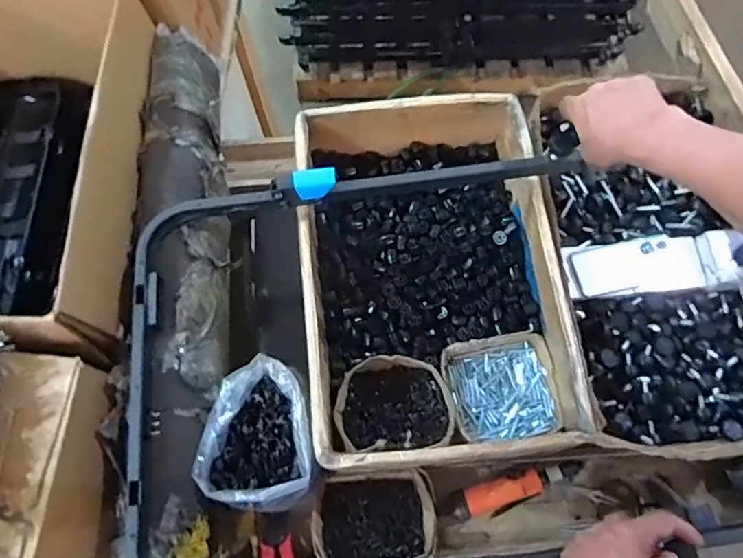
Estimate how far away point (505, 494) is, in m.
0.793
